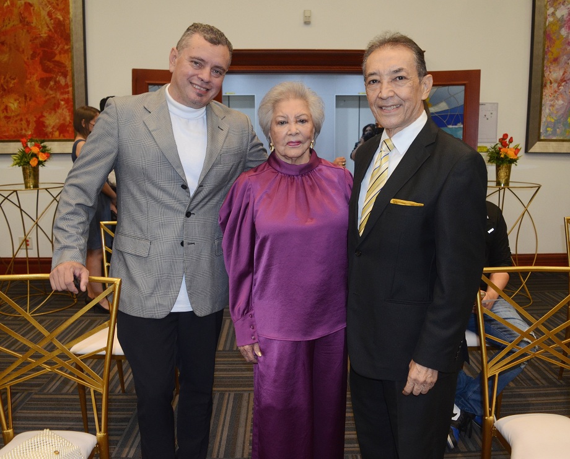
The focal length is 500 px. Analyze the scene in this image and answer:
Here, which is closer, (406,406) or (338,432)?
(406,406)

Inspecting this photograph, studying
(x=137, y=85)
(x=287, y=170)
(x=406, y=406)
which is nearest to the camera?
(x=406, y=406)

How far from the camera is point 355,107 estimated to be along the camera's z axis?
855cm

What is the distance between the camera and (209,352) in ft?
6.01

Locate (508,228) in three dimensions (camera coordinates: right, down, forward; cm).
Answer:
(256, -1, 568)

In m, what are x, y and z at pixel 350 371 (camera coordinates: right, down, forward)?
(0.23, 0.50, 1.73)

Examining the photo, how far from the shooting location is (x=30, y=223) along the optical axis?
5438 mm

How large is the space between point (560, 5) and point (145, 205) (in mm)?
5474

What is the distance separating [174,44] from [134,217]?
417 centimetres

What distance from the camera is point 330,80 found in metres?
8.42

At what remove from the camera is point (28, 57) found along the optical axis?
5.16 m

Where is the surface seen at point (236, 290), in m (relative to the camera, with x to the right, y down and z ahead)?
(-0.16, 0.21, 1.67)

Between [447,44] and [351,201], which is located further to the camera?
[447,44]

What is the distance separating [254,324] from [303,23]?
14.3 feet

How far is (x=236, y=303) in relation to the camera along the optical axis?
1666mm

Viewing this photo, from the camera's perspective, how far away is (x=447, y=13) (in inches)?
208

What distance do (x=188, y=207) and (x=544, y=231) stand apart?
5186 millimetres

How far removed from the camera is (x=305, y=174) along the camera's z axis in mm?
1722

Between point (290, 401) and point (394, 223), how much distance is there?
2.42ft

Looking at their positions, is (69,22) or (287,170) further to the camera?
(69,22)

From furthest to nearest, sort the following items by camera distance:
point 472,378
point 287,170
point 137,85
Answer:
1. point 137,85
2. point 472,378
3. point 287,170

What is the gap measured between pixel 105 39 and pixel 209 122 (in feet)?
13.4

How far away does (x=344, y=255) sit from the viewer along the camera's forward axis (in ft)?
5.45
